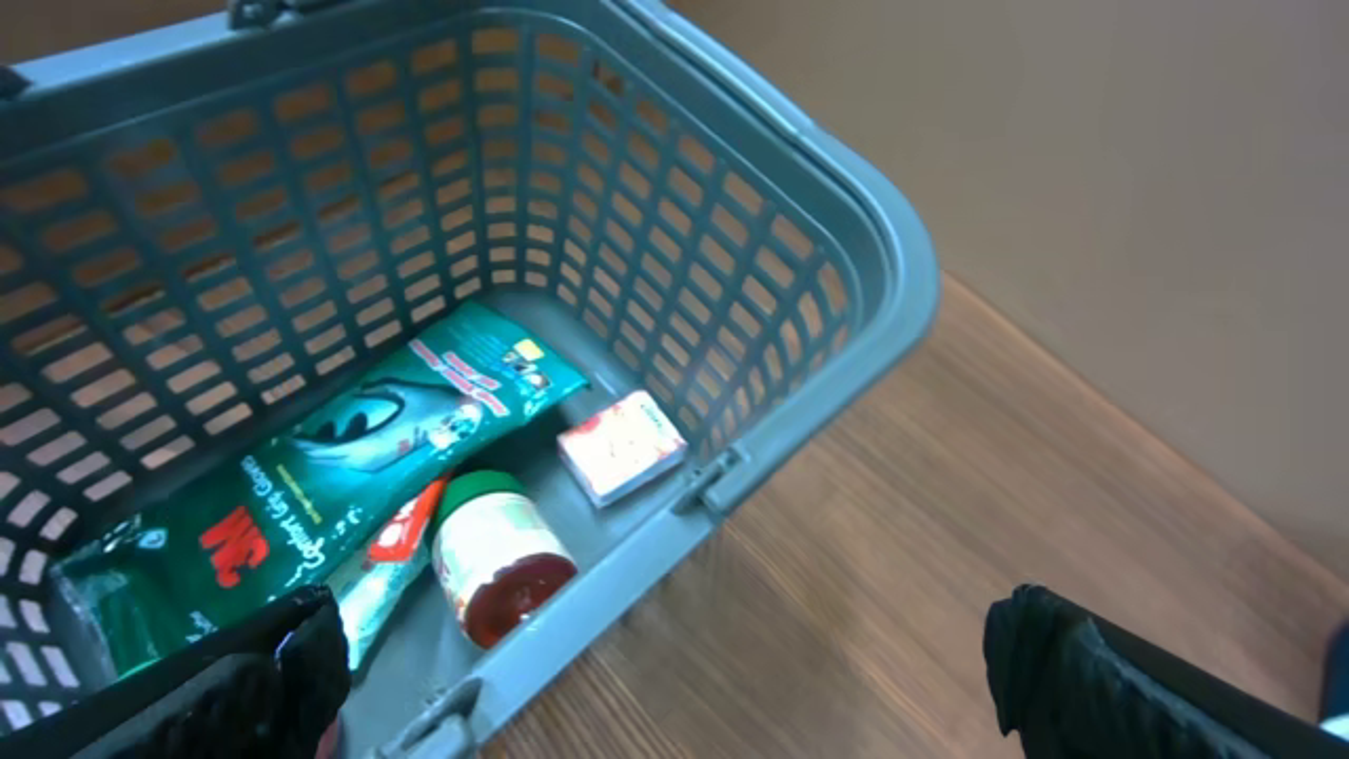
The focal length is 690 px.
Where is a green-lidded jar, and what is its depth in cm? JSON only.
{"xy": [502, 561], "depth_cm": 34.1}
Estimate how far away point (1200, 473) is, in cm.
62.1
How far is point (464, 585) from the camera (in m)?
0.340
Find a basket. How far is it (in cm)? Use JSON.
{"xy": [363, 165], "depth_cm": 37.2}
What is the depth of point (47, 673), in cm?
33.1
